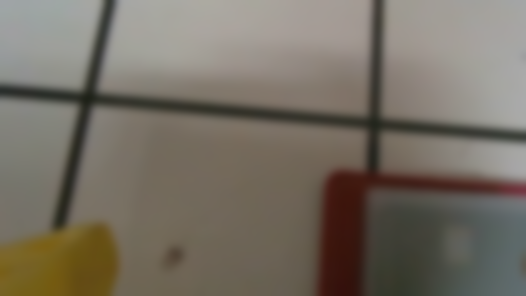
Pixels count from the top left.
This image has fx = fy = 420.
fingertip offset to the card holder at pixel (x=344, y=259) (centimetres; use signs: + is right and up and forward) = 0.8, -3.5, 2.8
